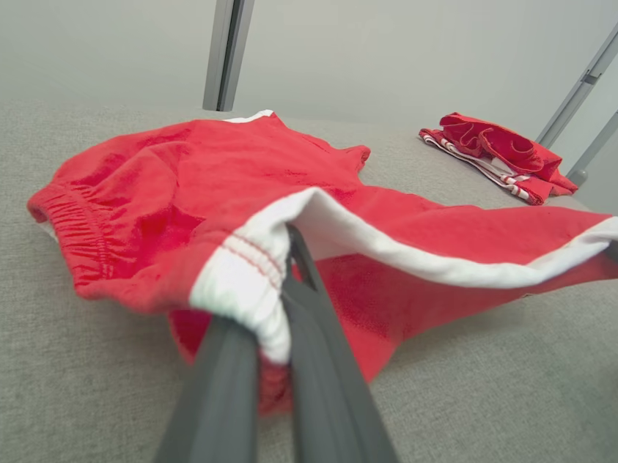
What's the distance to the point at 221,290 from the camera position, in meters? That's 0.070 meters.
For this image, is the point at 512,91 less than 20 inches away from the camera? no
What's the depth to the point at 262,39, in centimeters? About 66.1 centimeters from the camera.
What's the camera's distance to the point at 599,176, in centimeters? 108.1 centimeters.
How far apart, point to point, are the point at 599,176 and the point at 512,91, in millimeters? Around 374 millimeters, point to point.
